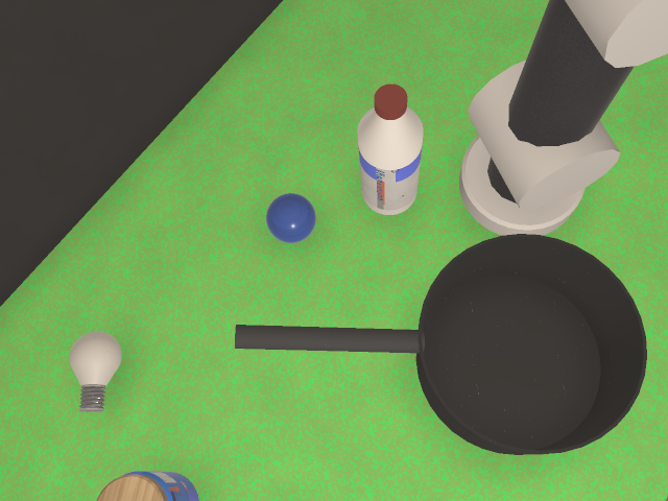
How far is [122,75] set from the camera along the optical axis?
2.299 feet

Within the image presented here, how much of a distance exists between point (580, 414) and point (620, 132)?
336mm

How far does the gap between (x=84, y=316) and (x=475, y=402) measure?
449 mm

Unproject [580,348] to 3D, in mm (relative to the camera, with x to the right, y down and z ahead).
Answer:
(260, 103, 689)

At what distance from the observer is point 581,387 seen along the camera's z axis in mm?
676

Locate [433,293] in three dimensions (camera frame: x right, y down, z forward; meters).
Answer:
(0.098, 0.042, 0.637)

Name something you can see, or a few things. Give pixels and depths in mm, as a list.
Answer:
- bulb (94, 366): 677 mm
- bottle (389, 151): 622 mm
- pot (509, 346): 695 mm
- ball (290, 217): 708 mm

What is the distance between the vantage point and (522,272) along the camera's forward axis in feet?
2.329

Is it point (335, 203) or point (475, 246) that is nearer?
point (475, 246)

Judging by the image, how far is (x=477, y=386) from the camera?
684 mm

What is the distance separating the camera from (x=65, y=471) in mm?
691

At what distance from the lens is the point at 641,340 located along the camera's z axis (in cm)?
58.2

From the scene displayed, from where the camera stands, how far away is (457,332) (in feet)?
2.311

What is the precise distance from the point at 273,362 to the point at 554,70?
41.0cm

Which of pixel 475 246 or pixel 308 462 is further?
pixel 308 462

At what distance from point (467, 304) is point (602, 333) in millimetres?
139

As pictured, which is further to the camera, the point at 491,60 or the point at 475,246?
the point at 491,60

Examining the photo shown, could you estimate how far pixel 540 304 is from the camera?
708 mm
